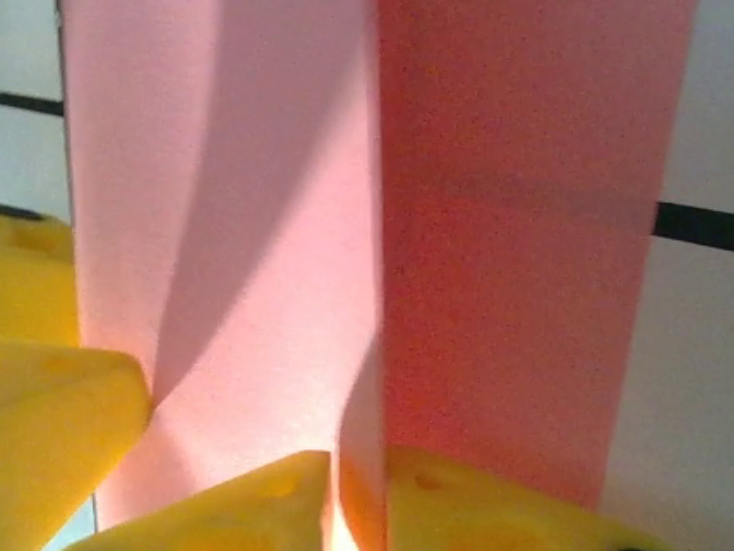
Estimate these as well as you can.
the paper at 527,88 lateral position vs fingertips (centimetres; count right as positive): 2.1
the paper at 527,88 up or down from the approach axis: up
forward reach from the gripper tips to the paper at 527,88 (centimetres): 1.5
